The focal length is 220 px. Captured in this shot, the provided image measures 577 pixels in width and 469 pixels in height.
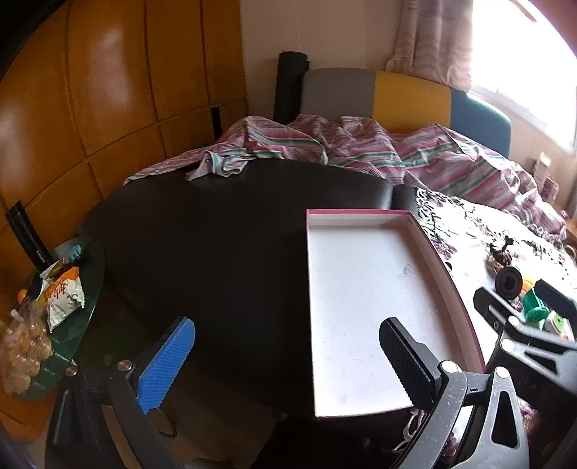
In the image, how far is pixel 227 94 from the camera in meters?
1.110

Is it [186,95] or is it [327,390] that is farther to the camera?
[186,95]

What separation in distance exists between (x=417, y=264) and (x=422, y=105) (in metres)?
0.923

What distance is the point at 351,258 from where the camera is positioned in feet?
1.042

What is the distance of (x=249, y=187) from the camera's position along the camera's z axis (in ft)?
1.693

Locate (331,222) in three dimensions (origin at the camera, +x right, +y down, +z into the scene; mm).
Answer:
(78, -52, 374)

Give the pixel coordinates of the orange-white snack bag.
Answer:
(63, 294)

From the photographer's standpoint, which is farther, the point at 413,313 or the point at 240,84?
the point at 240,84

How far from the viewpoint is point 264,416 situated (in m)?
0.189

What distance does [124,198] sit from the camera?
564 millimetres

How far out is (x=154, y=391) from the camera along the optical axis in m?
0.061

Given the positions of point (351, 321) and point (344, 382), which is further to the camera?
point (351, 321)

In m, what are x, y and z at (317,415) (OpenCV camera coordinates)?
(0.025, 0.133, 0.145)

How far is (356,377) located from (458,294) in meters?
0.168

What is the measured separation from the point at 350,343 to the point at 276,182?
42.1 cm

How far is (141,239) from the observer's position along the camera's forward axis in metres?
0.396

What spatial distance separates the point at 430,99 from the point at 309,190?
2.853ft

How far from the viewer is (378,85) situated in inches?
30.34
